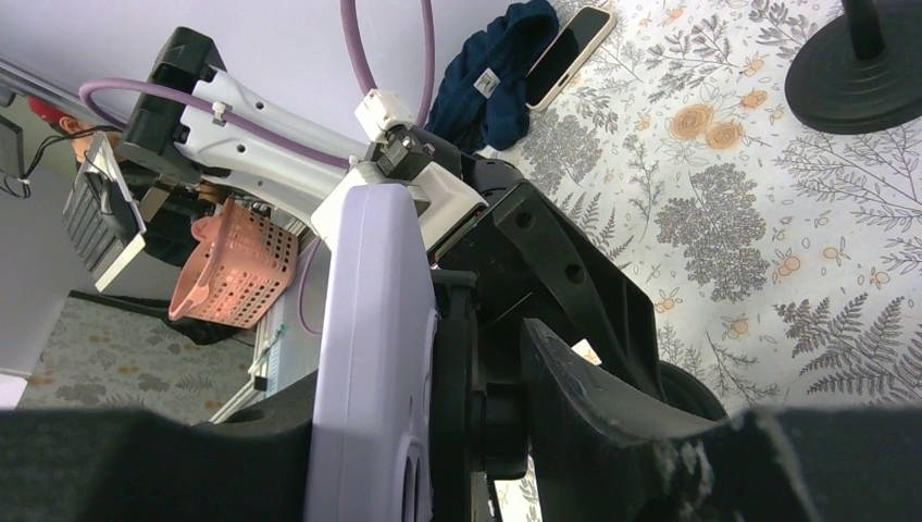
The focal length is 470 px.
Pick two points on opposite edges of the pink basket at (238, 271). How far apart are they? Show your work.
Real size ≈ 26.3 cm
Edges: (222, 323), (253, 214)
Apparent size = √((253 − 222)² + (323 − 214)²) = 113 px
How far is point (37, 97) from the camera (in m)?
0.698
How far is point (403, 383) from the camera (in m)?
0.083
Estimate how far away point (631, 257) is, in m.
0.452
